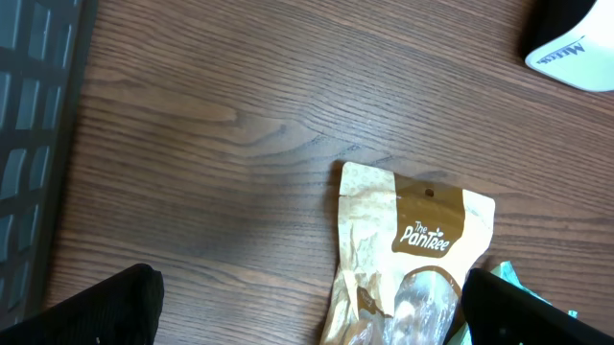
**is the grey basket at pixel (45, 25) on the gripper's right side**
no

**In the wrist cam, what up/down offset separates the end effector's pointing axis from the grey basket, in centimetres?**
7.1cm up

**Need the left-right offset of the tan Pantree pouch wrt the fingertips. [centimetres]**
8.2cm to the right

